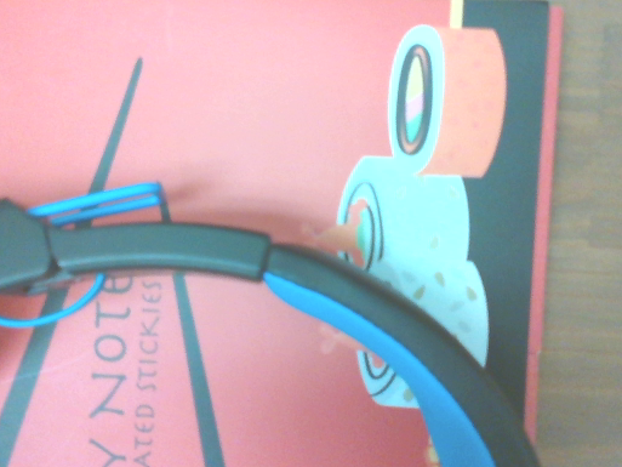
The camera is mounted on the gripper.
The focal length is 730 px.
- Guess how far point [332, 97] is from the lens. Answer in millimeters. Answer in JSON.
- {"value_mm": 147}
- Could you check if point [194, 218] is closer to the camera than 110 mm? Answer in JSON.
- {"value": false}
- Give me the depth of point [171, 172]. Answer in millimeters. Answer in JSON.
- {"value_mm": 148}
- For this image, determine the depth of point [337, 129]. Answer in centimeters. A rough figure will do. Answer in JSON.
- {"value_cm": 15}
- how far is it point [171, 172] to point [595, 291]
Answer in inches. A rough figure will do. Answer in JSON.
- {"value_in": 3}
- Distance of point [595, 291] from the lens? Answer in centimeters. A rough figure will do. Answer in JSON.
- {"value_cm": 15}
